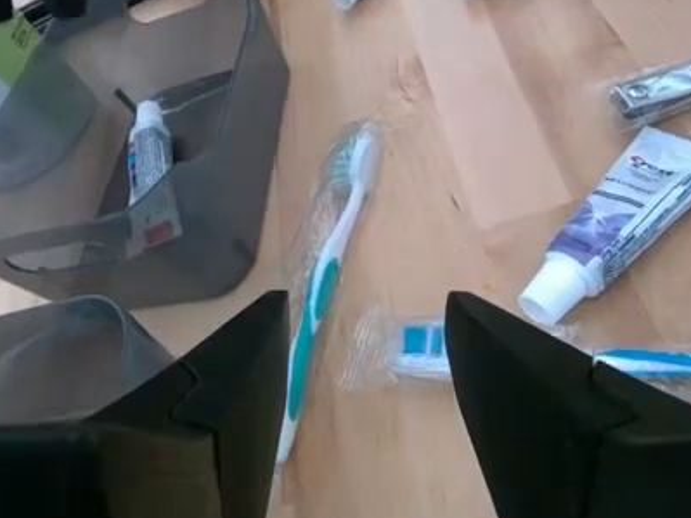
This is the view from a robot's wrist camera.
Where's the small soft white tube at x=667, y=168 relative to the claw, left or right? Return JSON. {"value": "right"}
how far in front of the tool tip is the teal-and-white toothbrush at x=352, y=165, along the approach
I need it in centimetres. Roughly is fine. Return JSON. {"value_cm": 17}
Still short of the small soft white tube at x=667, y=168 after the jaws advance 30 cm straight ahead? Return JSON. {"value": false}
